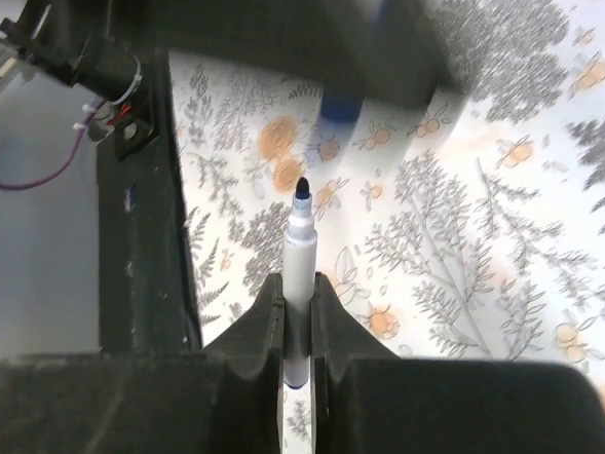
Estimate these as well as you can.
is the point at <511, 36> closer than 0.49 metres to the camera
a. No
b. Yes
b
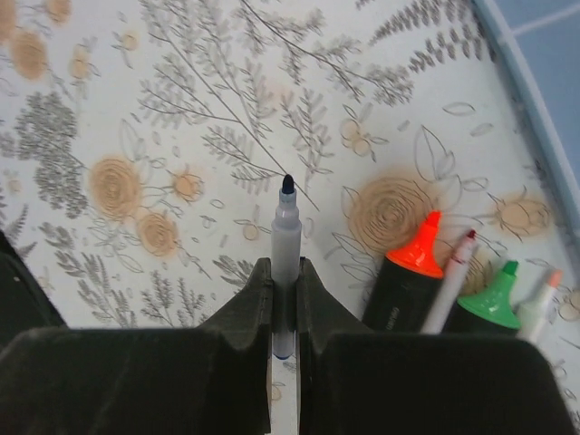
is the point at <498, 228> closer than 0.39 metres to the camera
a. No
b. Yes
b
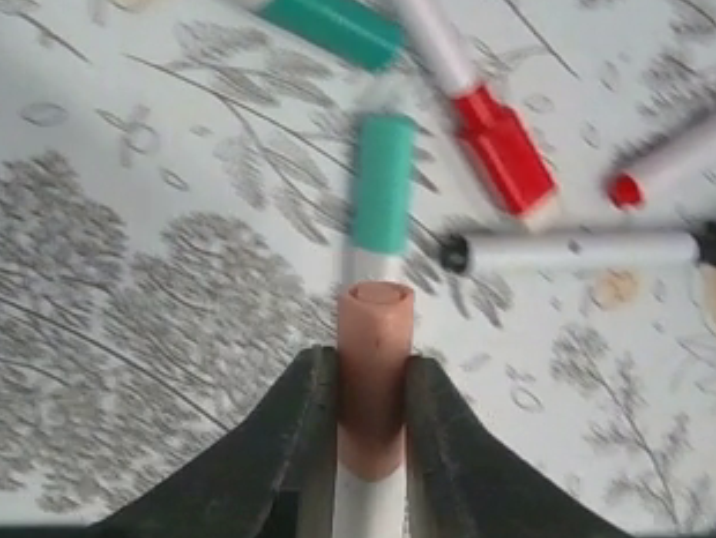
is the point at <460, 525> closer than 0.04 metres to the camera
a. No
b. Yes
a
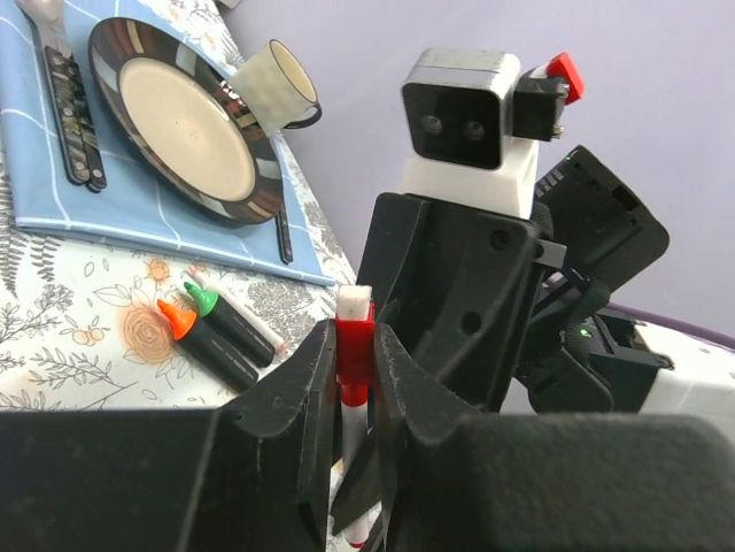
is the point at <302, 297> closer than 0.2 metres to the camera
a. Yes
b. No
b
